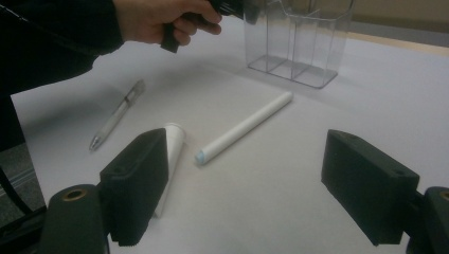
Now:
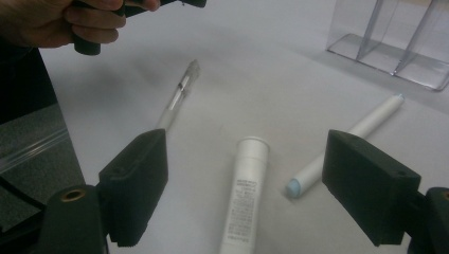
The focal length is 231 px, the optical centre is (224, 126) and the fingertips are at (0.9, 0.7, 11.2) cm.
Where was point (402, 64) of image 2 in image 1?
[296, 71]
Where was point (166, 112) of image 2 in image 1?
[111, 118]
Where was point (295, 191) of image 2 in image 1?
[201, 159]
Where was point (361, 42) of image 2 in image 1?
[267, 58]
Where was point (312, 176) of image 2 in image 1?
[216, 148]
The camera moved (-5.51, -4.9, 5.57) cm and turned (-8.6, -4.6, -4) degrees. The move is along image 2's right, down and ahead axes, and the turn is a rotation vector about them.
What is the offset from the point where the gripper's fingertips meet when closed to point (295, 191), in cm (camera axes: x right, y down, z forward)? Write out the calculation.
In image 1: (201, 159)
Lens distortion: small
Without the rotation = (201, 159) rotated by (8.6, 4.6, 4) degrees = (219, 123)
Parallax in x = 219 - 295 = -76 px
Pixels from centre = 219 - 224 = -5 px
Depth = (focal length · move right - pixels from centre · move ahead) / parallax = (231 · (-5.51) - (-5) · 5.57) / (-76) = (-1272.81 - (-27.85)) / (-76) = -1244.96 / (-76) = 16.4 cm
Right of the camera = (x - centre x) · depth / focal length = (295 - 224) · 16.4 / 231 = 5.0 cm
Down from the camera = (y - centre y) · depth / focal length = (191 - 126) · 16.4 / 231 = 4.6 cm
From the fingertips = (right, down, depth) - fingertips = (5.0, 4.6, 16.4) - (0.9, 0.7, 11.2) = (4.1, 3.9, 5.2) cm
Would the fingertips close on that exact spot? no
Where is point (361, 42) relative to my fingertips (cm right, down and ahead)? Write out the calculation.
In image 1: (267, 58)
Lens distortion: small
Without the rotation = (267, 58) rotated by (8.6, 4.6, 4) degrees = (296, 21)
Parallax in x = 296 - 361 = -65 px
Pixels from centre = 296 - 224 = 72 px
Depth = (focal length · move right - pixels from centre · move ahead) / parallax = (231 · (-5.51) - 72 · 5.57) / (-65) = (-1272.81 - 401.04) / (-65) = -1673.85 / (-65) = 25.8 cm
Right of the camera ≈ 15.6 cm
Down from the camera ≈ -9.5 cm
From the fingertips = (right, down, depth) - fingertips = (15.6, -9.5, 25.8) - (0.9, 0.7, 11.2) = (14.7, -10.2, 14.6) cm
Would the fingertips close on that exact spot? no
